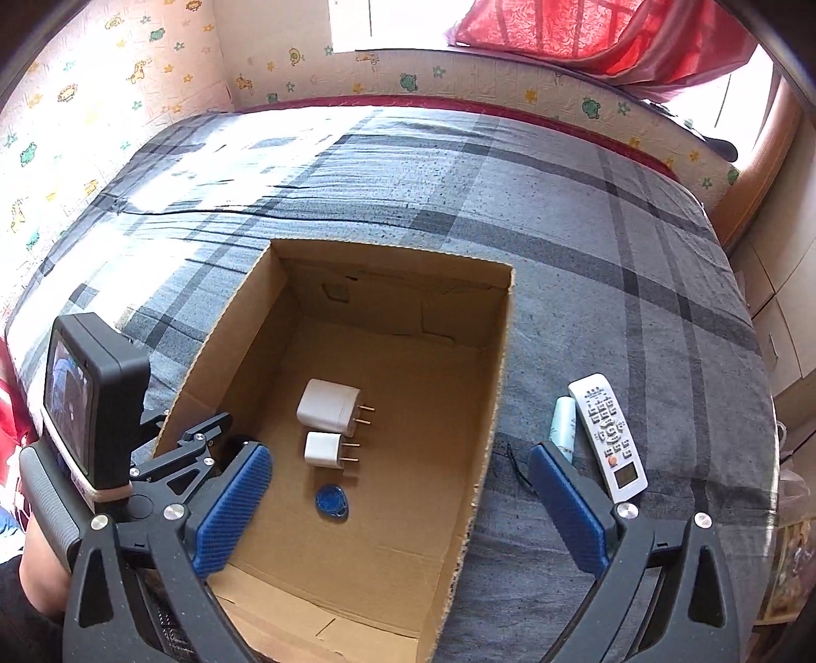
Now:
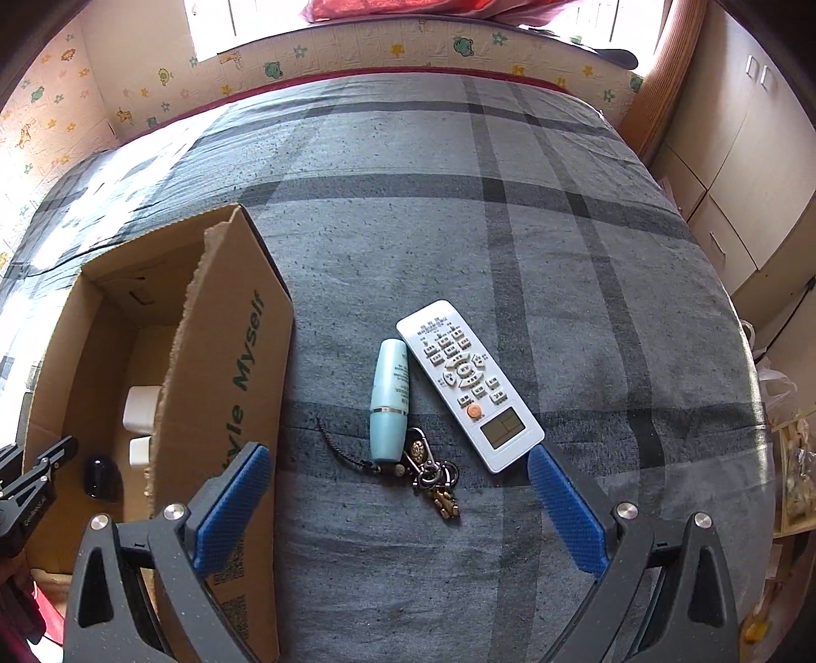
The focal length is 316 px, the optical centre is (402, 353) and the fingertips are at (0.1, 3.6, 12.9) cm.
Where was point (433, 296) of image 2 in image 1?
[590, 367]
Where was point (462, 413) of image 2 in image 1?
[605, 460]
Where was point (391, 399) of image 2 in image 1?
[566, 442]
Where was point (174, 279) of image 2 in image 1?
[395, 294]
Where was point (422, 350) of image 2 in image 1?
[587, 410]
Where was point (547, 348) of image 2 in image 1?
[656, 424]
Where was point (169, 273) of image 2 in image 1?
[389, 286]
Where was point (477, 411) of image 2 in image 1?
[614, 461]
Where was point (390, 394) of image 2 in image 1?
[566, 439]
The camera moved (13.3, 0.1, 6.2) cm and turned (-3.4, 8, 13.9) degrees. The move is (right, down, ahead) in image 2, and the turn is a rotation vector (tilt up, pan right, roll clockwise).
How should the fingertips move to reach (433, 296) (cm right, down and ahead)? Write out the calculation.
Match in image 1: (590, 367)
Lens distortion: too large to triangulate
Depth by eye ~ 26.7 cm
Right of the camera = (x - centre x) * depth / focal length = (433 - 402) * 26.7 / 316 = 2.6 cm
Down from the camera = (y - centre y) * depth / focal length = (296 - 353) * 26.7 / 316 = -4.8 cm
From the fingertips = (right, down, depth) - fingertips = (2.6, -4.8, 26.7) - (0.1, 3.6, 12.9) = (2.5, -8.4, 13.8) cm
If I closed now, would that point be between the fingertips? no
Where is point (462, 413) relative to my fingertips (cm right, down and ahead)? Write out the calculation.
Match in image 1: (605, 460)
Lens distortion: too large to triangulate
Depth by eye ~ 20.9 cm
Right of the camera = (x - centre x) * depth / focal length = (462 - 402) * 20.9 / 316 = 4.0 cm
Down from the camera = (y - centre y) * depth / focal length = (413 - 353) * 20.9 / 316 = 4.0 cm
From the fingertips = (right, down, depth) - fingertips = (4.0, 4.0, 20.9) - (0.1, 3.6, 12.9) = (3.9, 0.4, 8.0) cm
If I closed now, would that point be between the fingertips? no
